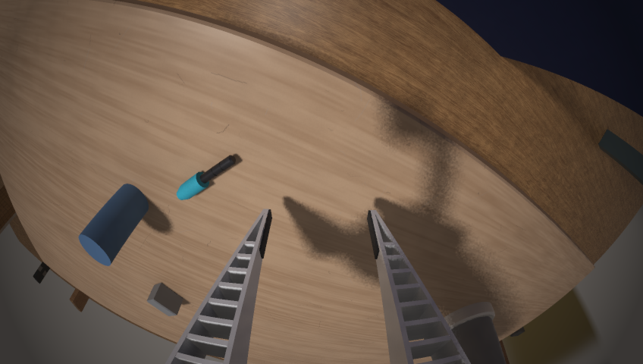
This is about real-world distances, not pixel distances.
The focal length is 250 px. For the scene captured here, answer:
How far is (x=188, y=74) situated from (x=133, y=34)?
1.99 inches

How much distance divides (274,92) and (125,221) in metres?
0.146

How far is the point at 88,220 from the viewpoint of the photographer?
195 millimetres

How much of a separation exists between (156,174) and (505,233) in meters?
0.304

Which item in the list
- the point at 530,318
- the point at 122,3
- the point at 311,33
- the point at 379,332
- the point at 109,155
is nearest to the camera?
the point at 122,3

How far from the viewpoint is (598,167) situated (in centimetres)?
101.0

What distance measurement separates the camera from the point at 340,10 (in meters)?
0.727

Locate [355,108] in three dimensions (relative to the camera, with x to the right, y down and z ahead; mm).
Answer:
(18, -40, 130)

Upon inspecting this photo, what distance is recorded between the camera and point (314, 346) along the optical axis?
0.336 metres

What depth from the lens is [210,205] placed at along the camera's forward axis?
17.2 cm

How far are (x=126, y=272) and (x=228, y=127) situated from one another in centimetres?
28.6

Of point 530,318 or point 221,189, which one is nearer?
point 221,189

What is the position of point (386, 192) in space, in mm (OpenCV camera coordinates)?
(43, 7, 162)

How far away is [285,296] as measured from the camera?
239 millimetres

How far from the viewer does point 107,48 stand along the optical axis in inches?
4.02

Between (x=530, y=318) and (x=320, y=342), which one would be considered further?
(x=530, y=318)

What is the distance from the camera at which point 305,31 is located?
2.542 feet
